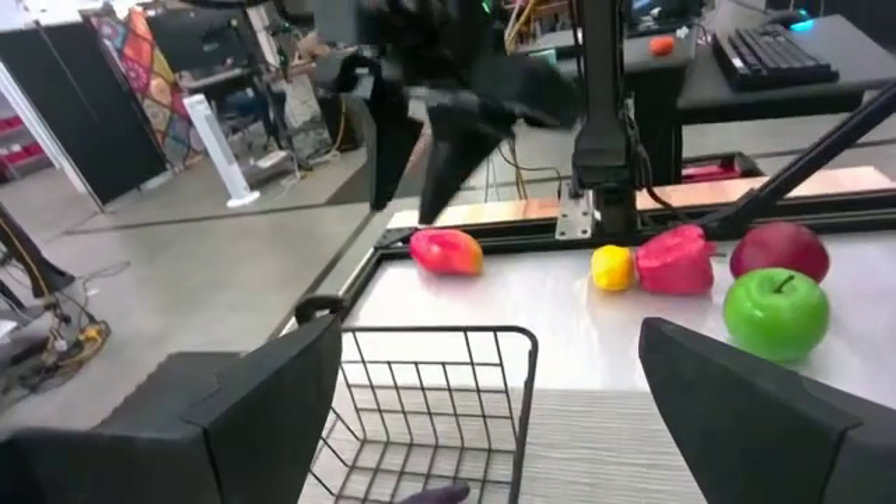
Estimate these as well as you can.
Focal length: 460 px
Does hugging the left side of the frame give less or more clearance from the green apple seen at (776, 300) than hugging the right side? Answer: more
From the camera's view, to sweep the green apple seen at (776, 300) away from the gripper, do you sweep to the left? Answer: no
